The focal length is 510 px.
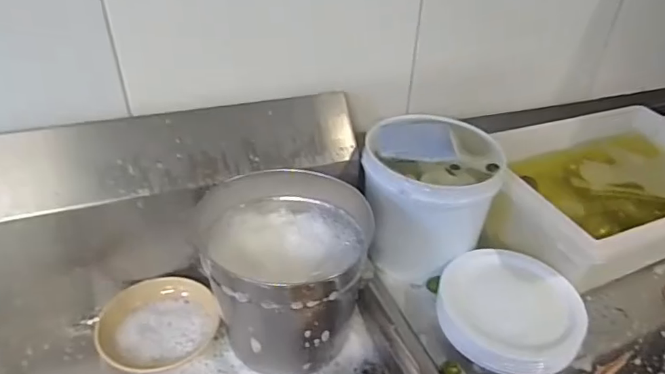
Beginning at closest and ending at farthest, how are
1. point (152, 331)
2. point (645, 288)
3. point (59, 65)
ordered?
point (59, 65) → point (152, 331) → point (645, 288)

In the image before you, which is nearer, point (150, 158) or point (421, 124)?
point (150, 158)

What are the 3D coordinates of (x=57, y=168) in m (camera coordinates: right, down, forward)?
(-0.315, -0.021, 0.616)

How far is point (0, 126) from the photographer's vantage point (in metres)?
0.60

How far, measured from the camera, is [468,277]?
66.5 cm

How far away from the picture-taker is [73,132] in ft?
2.05

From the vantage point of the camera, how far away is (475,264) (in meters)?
0.68

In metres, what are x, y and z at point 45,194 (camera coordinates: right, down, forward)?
(-0.326, 0.009, 0.610)

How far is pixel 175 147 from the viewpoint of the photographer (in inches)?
25.52

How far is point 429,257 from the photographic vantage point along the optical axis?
0.71 m

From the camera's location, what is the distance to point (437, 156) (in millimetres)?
679

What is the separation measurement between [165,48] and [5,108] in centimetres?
18.4

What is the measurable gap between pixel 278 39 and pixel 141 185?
10.05 inches

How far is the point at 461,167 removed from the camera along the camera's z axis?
67.2 cm

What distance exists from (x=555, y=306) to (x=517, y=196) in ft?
0.51

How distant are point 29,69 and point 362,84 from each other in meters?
0.40

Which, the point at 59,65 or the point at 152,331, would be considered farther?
the point at 152,331

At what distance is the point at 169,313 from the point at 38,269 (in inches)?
6.37

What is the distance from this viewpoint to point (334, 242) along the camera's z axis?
0.65 meters

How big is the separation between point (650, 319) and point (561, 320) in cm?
17.6

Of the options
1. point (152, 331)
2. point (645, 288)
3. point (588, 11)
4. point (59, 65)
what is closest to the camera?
point (59, 65)

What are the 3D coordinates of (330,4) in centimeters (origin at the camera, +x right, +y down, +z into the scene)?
(-0.1, -24.0, 68.1)
